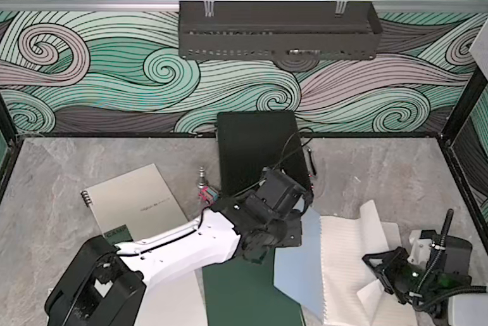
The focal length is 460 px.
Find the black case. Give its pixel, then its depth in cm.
(250, 142), 116.6 cm
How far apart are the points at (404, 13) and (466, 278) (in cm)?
59.2
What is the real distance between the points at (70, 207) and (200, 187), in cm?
31.2
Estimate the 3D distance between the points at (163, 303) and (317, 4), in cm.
70.1
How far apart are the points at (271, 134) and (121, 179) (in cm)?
40.1
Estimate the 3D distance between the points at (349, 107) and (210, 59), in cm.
40.2
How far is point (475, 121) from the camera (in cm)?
117.0
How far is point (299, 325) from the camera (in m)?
0.90
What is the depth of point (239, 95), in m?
1.19
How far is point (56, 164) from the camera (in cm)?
118.1
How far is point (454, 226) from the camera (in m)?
1.05
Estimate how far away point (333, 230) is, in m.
1.04
